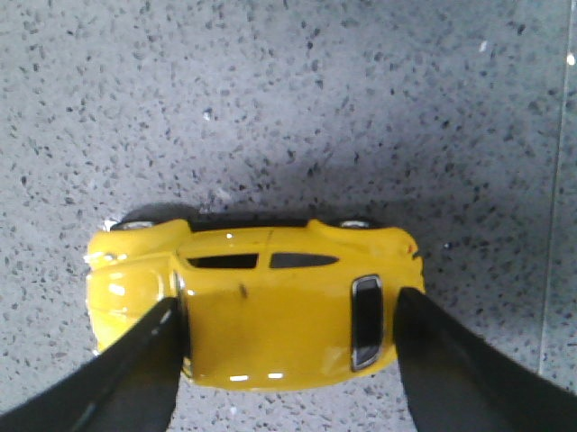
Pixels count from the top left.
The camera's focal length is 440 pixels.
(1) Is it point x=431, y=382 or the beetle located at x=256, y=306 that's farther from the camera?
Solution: the beetle located at x=256, y=306
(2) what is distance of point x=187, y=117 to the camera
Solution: 0.143 meters
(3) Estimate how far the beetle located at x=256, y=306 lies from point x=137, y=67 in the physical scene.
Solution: 0.084 meters
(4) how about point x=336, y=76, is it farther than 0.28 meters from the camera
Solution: no
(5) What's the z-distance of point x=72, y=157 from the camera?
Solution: 0.147 meters
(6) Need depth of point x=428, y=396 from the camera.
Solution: 0.094 meters
